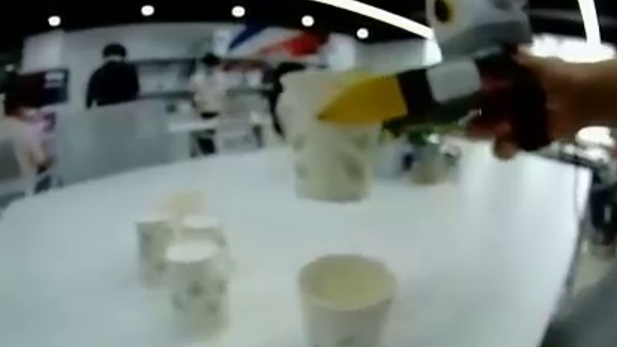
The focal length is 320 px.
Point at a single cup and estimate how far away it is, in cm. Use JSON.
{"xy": [345, 317], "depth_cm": 19.8}
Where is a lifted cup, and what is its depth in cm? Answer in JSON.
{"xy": [333, 147], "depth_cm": 19.1}
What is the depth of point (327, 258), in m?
0.250
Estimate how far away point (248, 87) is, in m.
4.869
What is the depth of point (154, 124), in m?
1.034
